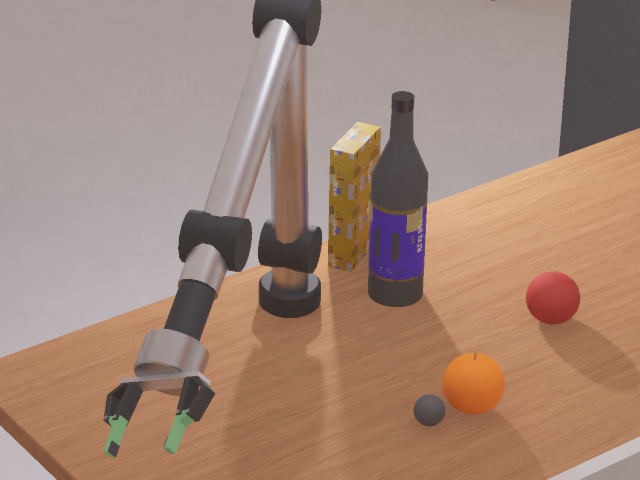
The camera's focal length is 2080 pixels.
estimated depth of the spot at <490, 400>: 2.58 metres.
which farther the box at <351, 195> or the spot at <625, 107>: The spot at <625, 107>.
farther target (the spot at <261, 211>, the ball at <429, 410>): The spot at <261, 211>.
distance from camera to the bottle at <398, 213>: 2.76 metres.
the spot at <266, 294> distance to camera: 2.80 metres.
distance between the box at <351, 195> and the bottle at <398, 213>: 0.11 metres.
